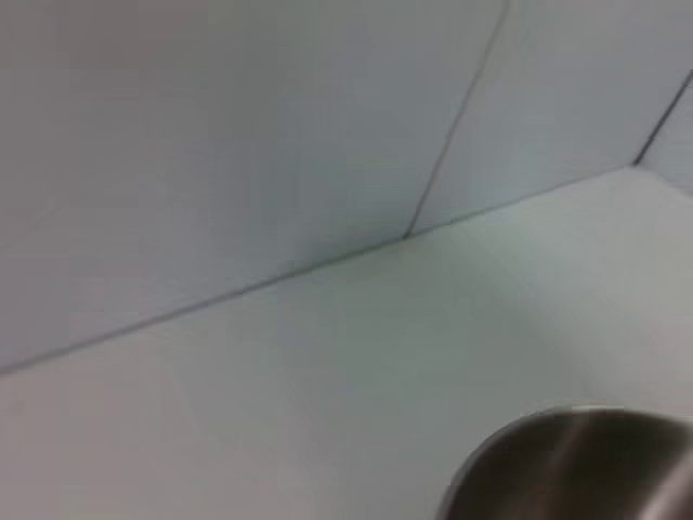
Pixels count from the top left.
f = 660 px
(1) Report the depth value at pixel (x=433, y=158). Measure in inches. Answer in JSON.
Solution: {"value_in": 18.6}
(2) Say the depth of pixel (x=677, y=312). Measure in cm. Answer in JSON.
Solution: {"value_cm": 54.1}
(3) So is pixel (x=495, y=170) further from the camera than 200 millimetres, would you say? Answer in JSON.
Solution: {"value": true}
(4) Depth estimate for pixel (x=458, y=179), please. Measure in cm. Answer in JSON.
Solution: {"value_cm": 51.6}
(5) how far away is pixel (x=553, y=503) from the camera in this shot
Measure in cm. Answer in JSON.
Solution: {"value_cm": 29.6}
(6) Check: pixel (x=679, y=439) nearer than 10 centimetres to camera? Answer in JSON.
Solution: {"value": false}
